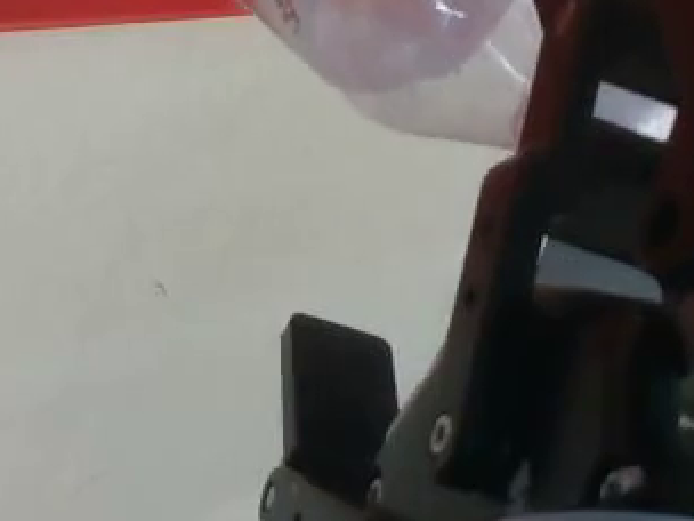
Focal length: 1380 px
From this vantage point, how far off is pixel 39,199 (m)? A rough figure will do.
Somewhere near 0.53 m.

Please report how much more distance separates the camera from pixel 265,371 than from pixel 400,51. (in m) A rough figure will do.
0.42 m more distance.

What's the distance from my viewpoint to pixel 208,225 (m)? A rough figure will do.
I'd say 0.61 m.

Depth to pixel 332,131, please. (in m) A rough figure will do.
I'd say 0.62 m.

